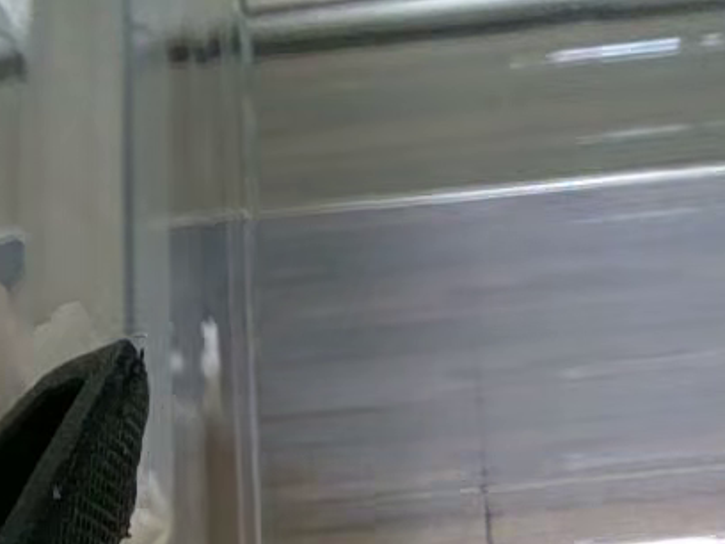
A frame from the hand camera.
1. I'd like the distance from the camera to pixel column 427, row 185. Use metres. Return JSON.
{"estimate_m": 0.399}
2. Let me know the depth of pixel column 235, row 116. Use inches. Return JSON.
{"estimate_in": 16.4}
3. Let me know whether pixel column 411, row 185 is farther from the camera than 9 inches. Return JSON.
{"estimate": true}
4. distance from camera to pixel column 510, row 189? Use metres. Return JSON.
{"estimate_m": 0.394}
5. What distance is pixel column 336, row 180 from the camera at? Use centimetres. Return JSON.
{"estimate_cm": 40.4}
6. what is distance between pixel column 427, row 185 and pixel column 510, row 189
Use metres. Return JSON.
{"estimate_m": 0.028}
